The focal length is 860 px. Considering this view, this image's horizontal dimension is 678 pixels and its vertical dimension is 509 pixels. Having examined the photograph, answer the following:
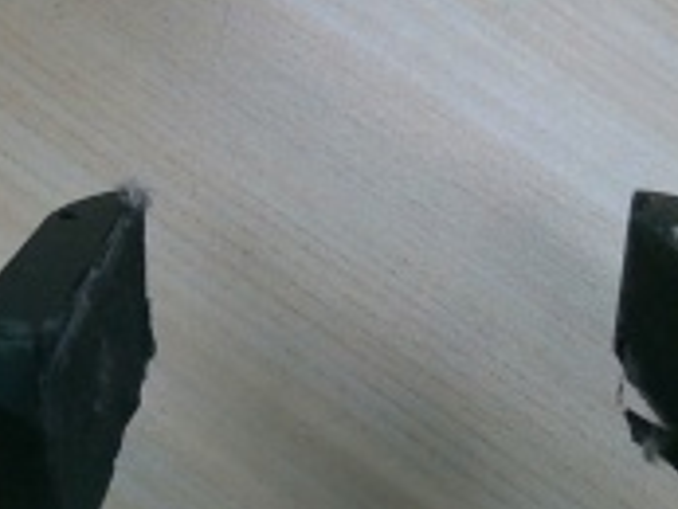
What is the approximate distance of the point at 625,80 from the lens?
151 millimetres

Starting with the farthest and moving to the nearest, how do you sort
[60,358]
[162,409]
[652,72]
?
[652,72] → [162,409] → [60,358]

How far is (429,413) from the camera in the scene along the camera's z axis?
0.438 ft

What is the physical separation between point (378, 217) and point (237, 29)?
0.041 metres

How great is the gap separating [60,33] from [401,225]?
6.7cm

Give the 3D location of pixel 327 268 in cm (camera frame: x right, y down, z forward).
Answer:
(-0.2, 0.2, 13.8)

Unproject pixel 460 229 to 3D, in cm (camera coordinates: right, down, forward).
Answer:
(2.0, -0.4, 14.1)

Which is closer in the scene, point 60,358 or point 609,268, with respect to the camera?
point 60,358

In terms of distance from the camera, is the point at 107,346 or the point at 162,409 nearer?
the point at 107,346

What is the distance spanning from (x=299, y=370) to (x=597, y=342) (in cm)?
4.8

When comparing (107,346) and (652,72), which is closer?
(107,346)

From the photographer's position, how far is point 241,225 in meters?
0.138

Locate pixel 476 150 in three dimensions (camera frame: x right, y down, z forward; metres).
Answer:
(0.023, -0.018, 0.145)

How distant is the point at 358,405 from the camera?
0.133 meters

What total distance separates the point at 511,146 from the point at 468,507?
5.9cm

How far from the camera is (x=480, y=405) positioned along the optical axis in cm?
13.5

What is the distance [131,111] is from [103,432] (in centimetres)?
7.2

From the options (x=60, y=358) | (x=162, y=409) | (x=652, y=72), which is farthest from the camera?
(x=652, y=72)

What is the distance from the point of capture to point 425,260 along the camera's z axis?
0.457ft

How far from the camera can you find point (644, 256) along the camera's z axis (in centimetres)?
9.4

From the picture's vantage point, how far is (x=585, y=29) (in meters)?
0.153

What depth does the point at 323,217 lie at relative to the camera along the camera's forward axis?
0.139 meters

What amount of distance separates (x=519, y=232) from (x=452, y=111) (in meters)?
0.024
